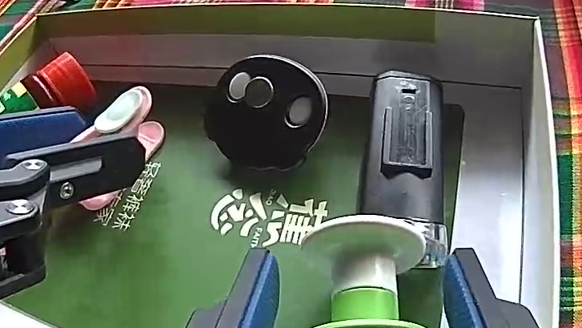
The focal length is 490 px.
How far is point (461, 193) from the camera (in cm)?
16.1
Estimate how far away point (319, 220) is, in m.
0.160
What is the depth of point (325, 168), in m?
0.172
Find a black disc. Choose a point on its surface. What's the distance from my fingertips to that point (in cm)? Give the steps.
Where the fingertips would meet: pixel (360, 274), depth ≈ 12.9 cm
Black disc: pixel (268, 109), depth ≈ 17.0 cm
Forward = object depth - fingertip depth = 17.0 - 12.9 = 4.1 cm
Right of the fingertips ≈ -3.2 cm
Down from the fingertips ≈ -4.7 cm
Total distance = sqrt(forward^2 + right^2 + down^2) = sqrt(4.1^2 + (-3.2)^2 + (-4.7)^2) = 7.0 cm
